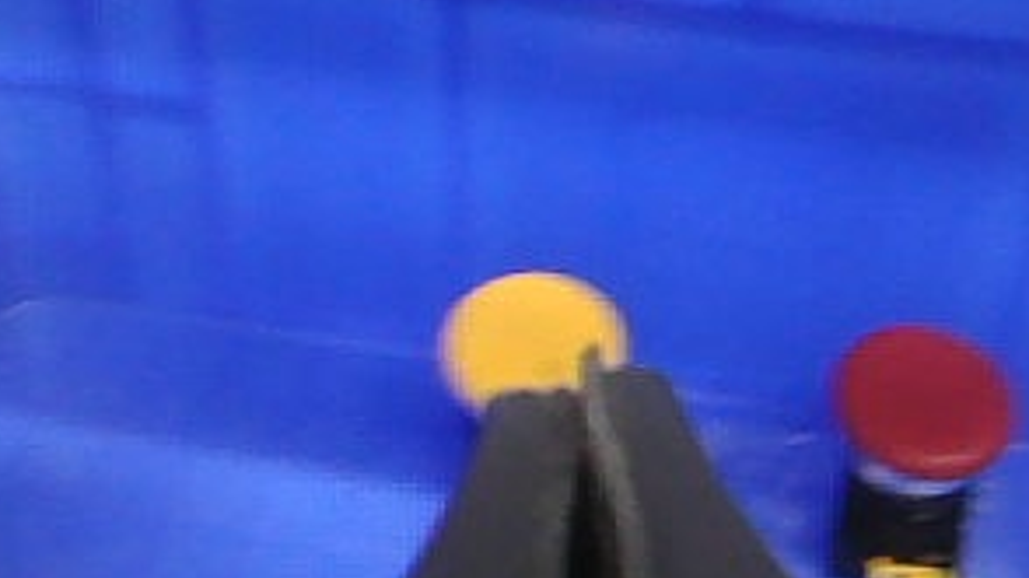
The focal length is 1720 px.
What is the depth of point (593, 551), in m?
0.092
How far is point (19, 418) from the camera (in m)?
0.446
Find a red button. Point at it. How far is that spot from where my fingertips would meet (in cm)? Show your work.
Where the fingertips would meet: pixel (593, 514), depth ≈ 11.7 cm
Red button: pixel (922, 397), depth ≈ 36.4 cm
Ahead = object depth − fingertip depth = 36.4 − 11.7 = 24.7 cm
Right of the fingertips ≈ 7.6 cm
Down from the fingertips ≈ 4.3 cm
Straight-line distance = √(ahead² + right² + down²) = √(24.7² + 7.6² + 4.3²) = 26.2 cm
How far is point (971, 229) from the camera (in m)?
0.404
